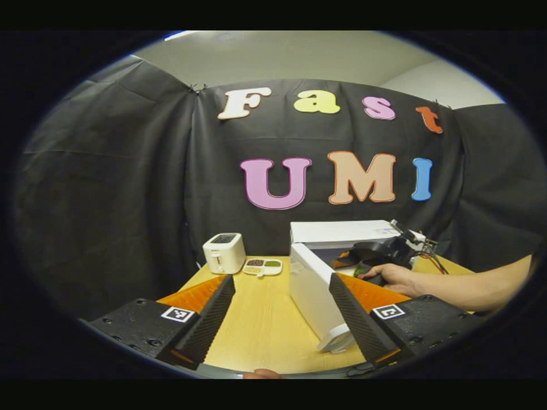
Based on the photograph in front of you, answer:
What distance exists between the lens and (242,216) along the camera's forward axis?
827 mm

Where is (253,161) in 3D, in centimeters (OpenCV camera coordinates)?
(-8.8, -21.9, 78.1)

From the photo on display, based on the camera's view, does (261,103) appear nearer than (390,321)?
No

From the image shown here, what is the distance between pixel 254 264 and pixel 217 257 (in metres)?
0.177

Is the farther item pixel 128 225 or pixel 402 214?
pixel 402 214

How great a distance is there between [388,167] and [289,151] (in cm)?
47.4

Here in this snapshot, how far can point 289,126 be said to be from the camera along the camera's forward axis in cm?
73.7

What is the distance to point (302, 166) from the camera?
2.502ft

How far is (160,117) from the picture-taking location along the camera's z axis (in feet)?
1.981

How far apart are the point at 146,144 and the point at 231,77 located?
1.898 ft

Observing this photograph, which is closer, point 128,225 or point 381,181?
point 128,225

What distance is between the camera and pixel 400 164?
70.4cm

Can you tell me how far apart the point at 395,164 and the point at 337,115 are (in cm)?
38.1

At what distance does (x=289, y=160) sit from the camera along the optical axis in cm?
76.5

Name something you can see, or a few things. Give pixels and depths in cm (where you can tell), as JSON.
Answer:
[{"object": "microwave oven", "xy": [340, 233]}, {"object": "wooden table", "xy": [263, 324], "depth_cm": 38.8}]

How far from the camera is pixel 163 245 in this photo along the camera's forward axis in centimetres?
70.9

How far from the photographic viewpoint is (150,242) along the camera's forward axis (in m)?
0.633

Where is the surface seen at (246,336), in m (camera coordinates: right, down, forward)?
(-0.072, 0.370, 0.335)
